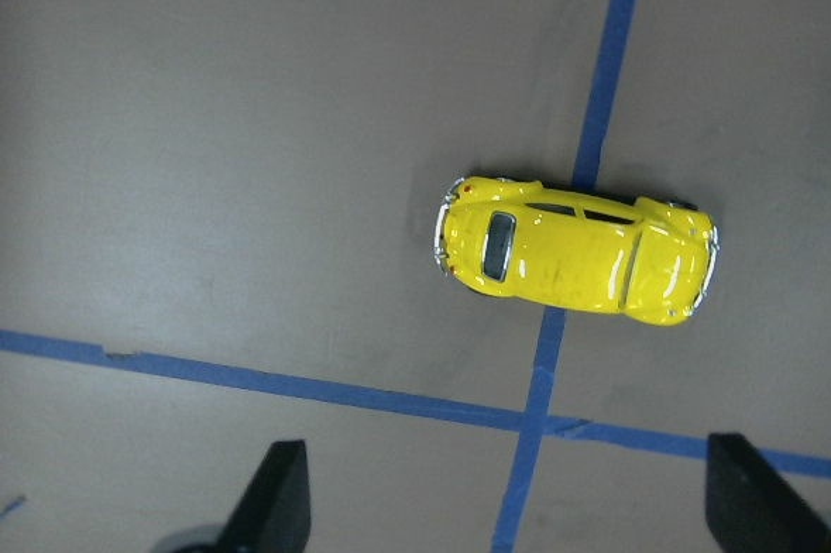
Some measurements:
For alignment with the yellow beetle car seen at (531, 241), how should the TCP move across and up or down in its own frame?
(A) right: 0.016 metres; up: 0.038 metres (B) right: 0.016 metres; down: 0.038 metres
A
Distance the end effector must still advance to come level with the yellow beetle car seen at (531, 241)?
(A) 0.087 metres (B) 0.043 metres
A
